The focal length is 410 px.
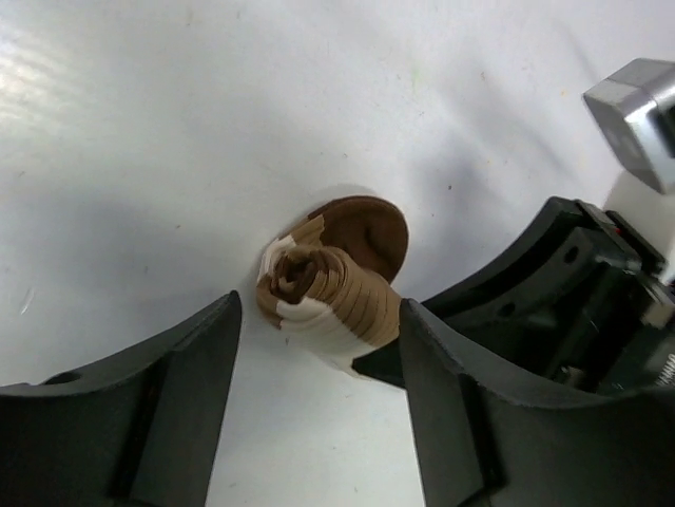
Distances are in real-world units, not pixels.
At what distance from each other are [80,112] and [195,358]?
9.9 centimetres

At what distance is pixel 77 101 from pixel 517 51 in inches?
10.76

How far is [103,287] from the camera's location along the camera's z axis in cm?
15.6

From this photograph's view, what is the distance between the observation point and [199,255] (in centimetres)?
17.6

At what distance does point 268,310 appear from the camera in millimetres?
176

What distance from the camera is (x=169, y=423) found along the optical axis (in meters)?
0.089

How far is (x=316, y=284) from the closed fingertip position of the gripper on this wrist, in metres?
0.018

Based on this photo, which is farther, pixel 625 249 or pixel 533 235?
pixel 533 235

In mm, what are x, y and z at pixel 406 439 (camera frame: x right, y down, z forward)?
(50, 129, 289)

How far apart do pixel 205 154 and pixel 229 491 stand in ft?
0.544

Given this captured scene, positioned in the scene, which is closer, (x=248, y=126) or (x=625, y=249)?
(x=625, y=249)

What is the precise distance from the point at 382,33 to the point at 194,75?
0.342 ft

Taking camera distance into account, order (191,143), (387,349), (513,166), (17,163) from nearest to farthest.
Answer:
1. (17,163)
2. (191,143)
3. (387,349)
4. (513,166)

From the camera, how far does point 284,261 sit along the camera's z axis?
179mm

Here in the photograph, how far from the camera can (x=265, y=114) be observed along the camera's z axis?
0.182 m

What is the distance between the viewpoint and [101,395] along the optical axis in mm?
64

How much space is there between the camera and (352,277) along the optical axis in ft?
0.567

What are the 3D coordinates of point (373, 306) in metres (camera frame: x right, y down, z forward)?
(0.016, 0.022, 0.180)

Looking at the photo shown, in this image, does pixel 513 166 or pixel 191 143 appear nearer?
pixel 191 143

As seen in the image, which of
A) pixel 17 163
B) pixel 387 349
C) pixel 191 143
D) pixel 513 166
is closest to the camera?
pixel 17 163

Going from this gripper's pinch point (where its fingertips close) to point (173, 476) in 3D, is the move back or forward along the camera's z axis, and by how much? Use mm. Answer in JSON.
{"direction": "back", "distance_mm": 58}

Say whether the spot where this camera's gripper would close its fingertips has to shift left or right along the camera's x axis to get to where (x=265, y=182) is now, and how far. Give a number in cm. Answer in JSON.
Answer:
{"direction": "left", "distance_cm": 2.6}

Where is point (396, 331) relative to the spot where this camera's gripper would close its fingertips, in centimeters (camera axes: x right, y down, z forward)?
(3.4, 1.7, 4.4)

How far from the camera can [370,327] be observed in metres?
0.180

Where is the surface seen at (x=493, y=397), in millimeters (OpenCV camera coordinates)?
(24, 22, 63)

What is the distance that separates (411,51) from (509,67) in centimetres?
9.8

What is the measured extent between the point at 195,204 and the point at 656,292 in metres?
0.172
